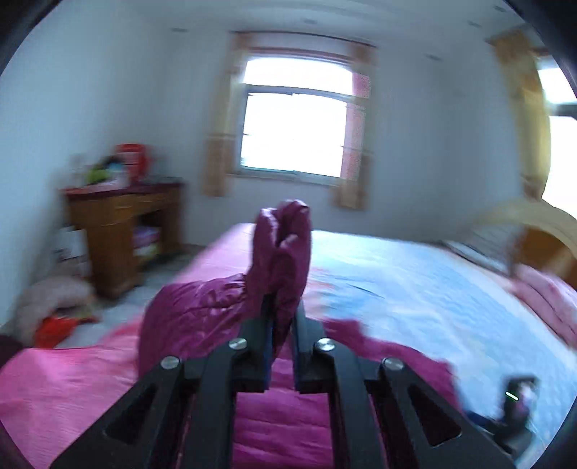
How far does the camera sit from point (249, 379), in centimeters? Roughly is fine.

Somewhere near 6 cm.

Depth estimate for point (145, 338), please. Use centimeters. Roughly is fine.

17 cm from the camera.

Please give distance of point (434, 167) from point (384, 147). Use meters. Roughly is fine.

They're about 0.62 m apart.

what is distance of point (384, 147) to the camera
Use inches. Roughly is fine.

It's 72 in away.

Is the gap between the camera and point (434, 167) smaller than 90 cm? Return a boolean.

false

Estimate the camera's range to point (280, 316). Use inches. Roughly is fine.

Approximately 4 in.

